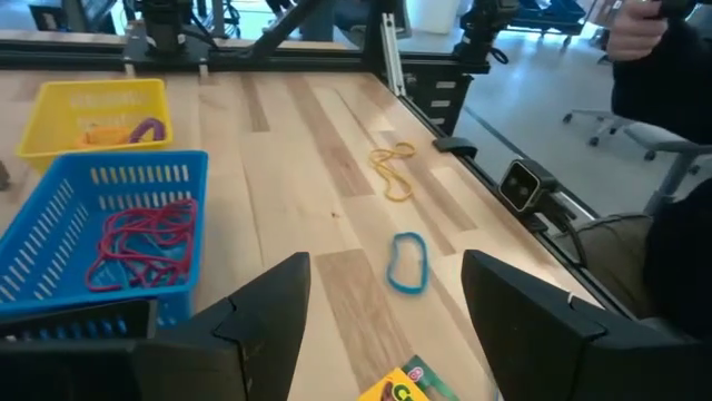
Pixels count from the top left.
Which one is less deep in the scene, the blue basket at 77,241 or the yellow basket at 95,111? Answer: The blue basket is closest.
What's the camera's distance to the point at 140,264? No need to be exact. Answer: Maybe 28 centimeters.
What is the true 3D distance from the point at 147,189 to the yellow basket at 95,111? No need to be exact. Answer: About 17 centimeters apart.
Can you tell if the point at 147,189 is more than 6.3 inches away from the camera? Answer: yes
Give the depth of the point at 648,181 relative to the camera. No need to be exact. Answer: Roughly 230 centimeters from the viewpoint.
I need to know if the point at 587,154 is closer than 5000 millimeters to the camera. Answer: yes
